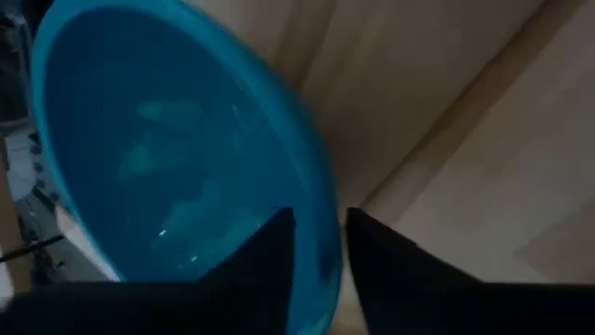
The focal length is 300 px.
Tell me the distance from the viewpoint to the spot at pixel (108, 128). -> 6.2 inches
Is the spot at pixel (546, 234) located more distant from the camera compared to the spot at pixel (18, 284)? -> no
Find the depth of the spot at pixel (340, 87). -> 5.1 inches
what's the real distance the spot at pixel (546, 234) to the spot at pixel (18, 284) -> 30.0 inches
